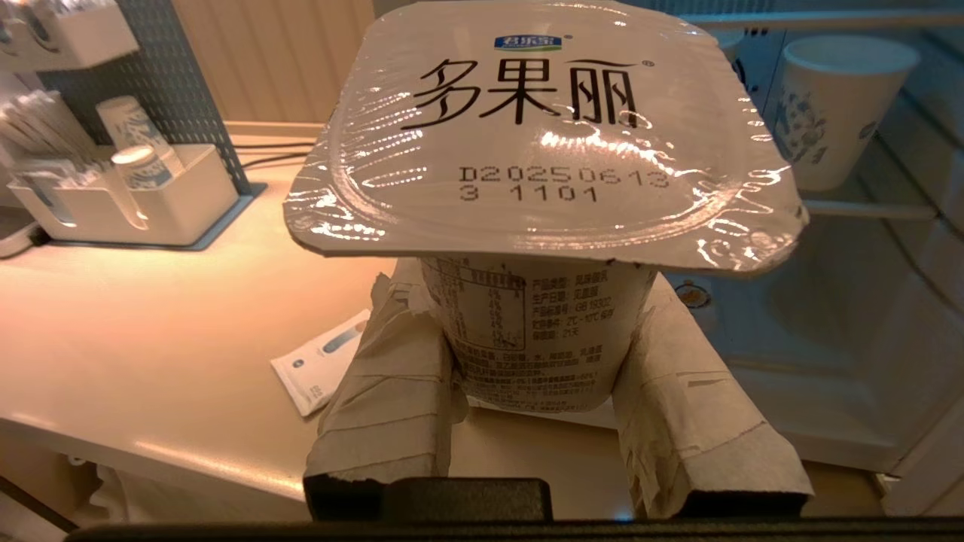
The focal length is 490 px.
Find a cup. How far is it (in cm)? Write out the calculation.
Pixel: (845, 70)
Edges: (783, 73), (874, 130)
Span in the image = sqrt((874 - 783)^2 + (130 - 73)^2) = 107 px
True span ≈ 6.9 cm
Depth = focal length * true span / span in the image = 490 * 6.9 / 107 = 31.6 cm
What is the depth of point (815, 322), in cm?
45.3
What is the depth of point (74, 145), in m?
0.78
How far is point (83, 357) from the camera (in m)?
0.60
